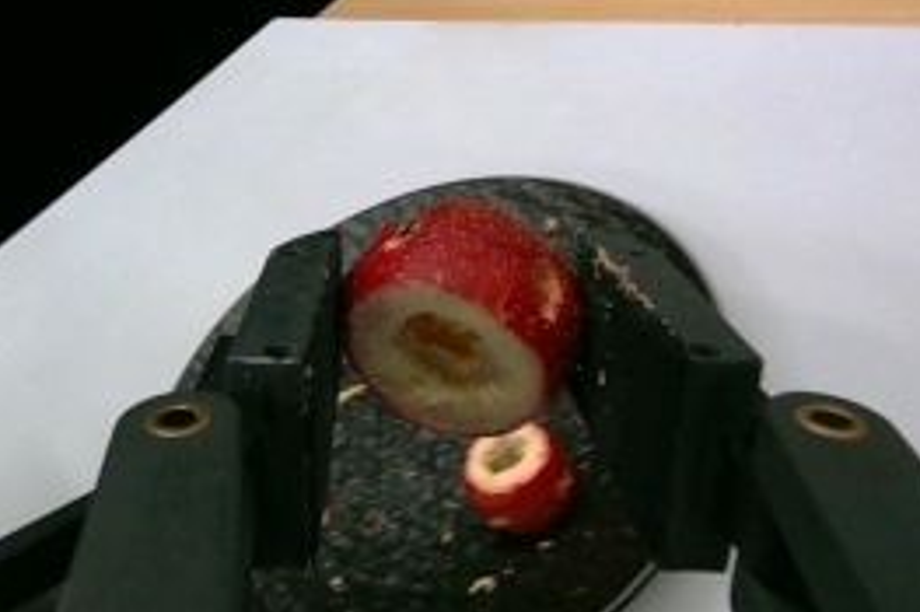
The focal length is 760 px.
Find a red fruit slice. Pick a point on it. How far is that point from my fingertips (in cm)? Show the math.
Where the fingertips would meet: at (453, 282), depth: about 11.2 cm
Red fruit slice: at (460, 285), depth: about 8.8 cm
Ahead = object depth - fingertip depth = 8.8 - 11.2 = -2.4 cm
Right of the fingertips: about -0.1 cm
Down from the fingertips: about -0.1 cm
Distance = sqrt(ahead^2 + right^2 + down^2) = sqrt((-2.4)^2 + (-0.1)^2 + (-0.1)^2) = 2.4 cm
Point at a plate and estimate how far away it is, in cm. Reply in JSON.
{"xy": [418, 578], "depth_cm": 21.8}
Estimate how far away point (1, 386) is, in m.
0.41
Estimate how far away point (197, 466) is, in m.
0.06
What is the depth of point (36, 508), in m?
0.33
